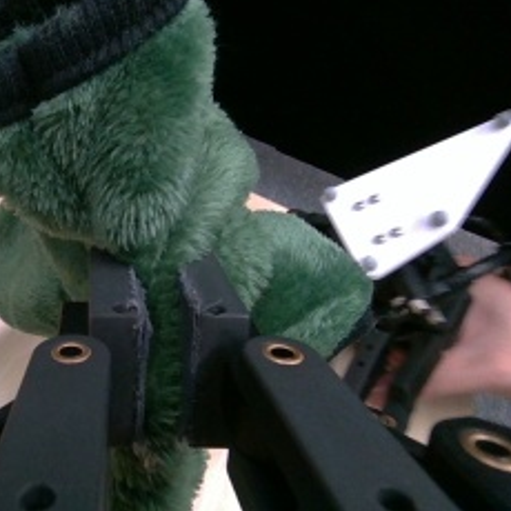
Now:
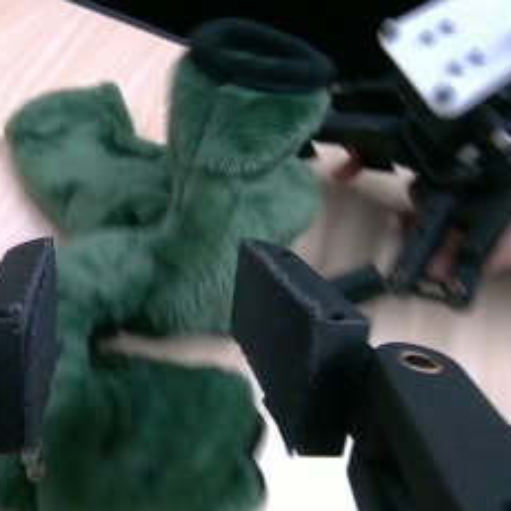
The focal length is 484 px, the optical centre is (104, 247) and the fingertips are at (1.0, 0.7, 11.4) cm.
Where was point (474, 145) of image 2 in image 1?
[402, 297]
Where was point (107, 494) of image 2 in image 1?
out of view
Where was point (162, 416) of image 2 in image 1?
out of view
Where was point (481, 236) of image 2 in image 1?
[408, 381]
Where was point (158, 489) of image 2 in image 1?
out of view
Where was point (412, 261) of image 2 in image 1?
[357, 384]
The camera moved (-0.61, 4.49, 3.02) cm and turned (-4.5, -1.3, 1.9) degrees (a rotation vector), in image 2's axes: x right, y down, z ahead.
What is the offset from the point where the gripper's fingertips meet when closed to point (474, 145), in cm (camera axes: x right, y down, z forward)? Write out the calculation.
In image 1: (402, 297)
Lens distortion: small
Corrected for the turn = (402, 297) rotated by (4.5, 1.3, -1.9) degrees = (417, 249)
Disparity in y = 249 − 145 = 104 px
Pixels from centre = 249 − 247 = 2 px
Depth = (focal length × move down − pixels from centre × move ahead) / disparity = (484 × 4.49 − 2 × 3.02) / 104 = (2173.16 − 6.04) / 104 = 2167.12 / 104 = 20.8 cm
Right of the camera ≈ 16.1 cm
Down from the camera ≈ -4.4 cm
Offset = (right, down, depth) − fingertips = (16.1, -4.4, 20.8) − (1.0, 0.7, 11.4) = (15.1, -5.1, 9.4) cm
Would the fingertips close on that exact spot? no
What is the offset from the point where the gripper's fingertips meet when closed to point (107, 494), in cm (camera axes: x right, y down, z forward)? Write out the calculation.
In image 1: out of view, so can't triangulate
Depth by eye ≈ 16.7 cm
Right of the camera = (x − centre x) × depth / focal length = (107 − 104) × 16.7 / 484 = 0.1 cm
Down from the camera = (y − centre y) × depth / focal length = (494 − 247) × 16.7 / 484 = 8.5 cm
Offset = (right, down, depth) − fingertips = (0.1, 8.5, 16.7) − (1.0, 0.7, 11.4) = (-0.9, 7.8, 5.3) cm
Would the fingertips close on that exact spot? no
